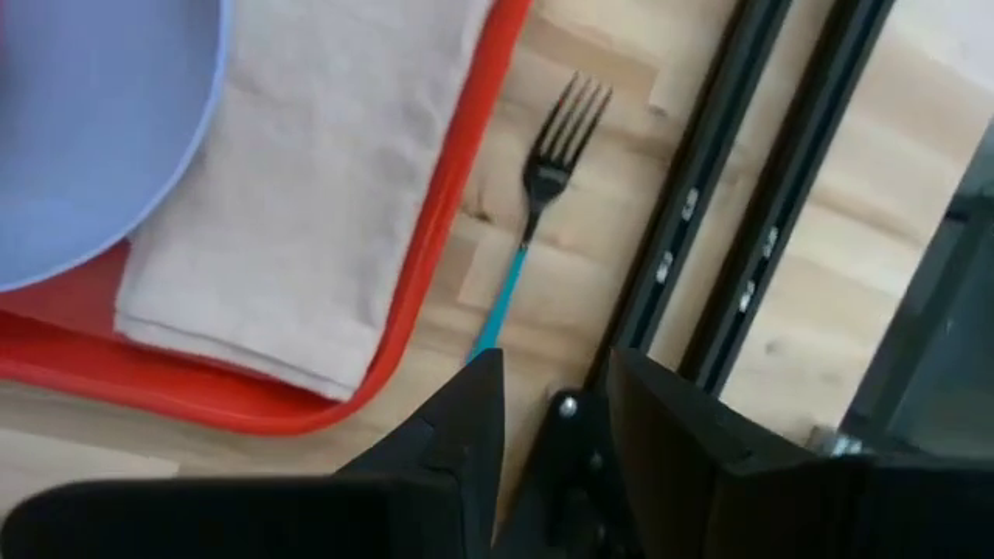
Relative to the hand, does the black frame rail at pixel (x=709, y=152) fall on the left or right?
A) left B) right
B
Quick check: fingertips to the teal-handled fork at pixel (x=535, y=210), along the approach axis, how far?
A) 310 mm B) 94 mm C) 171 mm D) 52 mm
C
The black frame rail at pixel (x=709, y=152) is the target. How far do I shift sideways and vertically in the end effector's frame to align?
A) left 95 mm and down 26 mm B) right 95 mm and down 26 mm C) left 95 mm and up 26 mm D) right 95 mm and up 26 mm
D
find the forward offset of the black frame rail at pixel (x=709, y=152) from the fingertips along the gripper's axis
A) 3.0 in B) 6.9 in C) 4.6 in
B
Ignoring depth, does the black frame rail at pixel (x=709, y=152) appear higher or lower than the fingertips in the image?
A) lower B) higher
B
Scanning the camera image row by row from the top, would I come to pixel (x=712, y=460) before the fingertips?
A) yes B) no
B
